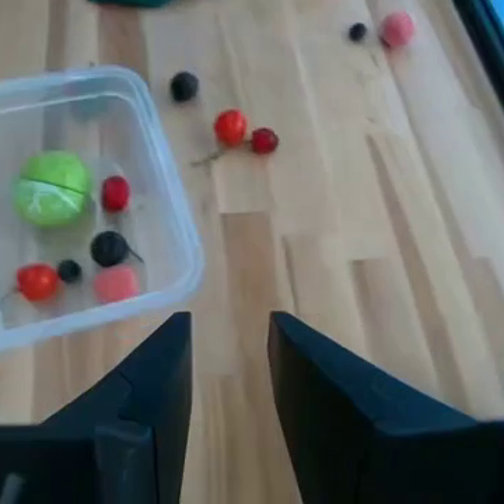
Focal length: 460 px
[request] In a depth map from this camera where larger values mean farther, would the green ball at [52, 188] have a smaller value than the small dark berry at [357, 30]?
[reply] yes
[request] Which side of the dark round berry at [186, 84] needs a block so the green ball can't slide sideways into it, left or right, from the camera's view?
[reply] left
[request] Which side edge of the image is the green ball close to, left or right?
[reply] left
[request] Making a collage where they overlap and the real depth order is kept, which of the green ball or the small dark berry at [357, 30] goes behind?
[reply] the small dark berry
